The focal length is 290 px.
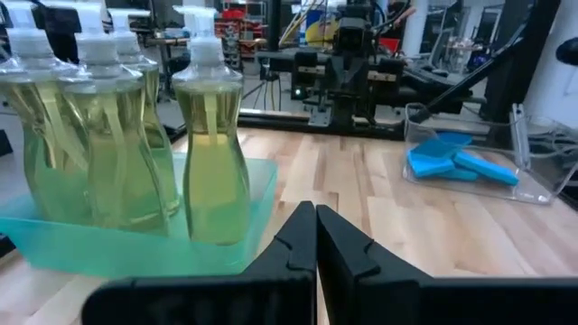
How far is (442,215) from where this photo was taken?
42.0 centimetres

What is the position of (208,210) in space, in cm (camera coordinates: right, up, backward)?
(-8.2, -4.4, -28.7)

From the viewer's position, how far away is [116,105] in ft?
0.828

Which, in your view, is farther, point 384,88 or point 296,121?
point 296,121

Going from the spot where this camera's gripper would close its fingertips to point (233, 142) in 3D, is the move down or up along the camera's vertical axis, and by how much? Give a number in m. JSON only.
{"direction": "up", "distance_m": 0.042}

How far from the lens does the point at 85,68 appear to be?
238 mm

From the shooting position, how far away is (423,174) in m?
0.511

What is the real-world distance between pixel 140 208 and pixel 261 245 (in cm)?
14.0

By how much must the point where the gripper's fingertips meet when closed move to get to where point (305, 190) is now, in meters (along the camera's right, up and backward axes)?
(0.012, -0.021, -0.358)

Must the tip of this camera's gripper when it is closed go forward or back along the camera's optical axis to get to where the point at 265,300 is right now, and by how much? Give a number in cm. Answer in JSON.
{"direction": "back", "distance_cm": 7.4}

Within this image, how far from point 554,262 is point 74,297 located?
0.515m

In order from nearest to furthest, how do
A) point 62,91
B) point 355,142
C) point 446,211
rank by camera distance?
1. point 62,91
2. point 446,211
3. point 355,142

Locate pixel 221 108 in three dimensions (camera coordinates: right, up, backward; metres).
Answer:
(-0.061, 0.049, -0.254)

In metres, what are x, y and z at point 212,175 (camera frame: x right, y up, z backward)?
(-0.075, -0.010, -0.278)

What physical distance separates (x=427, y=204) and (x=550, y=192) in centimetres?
23.0

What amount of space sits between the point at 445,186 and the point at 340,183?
0.591 ft

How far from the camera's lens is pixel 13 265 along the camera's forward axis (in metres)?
0.305

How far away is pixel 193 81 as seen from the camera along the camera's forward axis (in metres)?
0.234

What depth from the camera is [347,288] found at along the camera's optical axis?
0.216 ft

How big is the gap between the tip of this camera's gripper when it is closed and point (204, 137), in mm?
184

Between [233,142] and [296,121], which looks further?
[296,121]

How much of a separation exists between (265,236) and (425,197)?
0.268m

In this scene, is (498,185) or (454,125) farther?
(454,125)

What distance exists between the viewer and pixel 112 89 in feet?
0.797

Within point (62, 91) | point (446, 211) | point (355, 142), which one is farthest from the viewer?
point (355, 142)

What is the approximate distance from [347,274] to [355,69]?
47.5 centimetres

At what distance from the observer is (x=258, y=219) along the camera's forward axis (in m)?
0.328
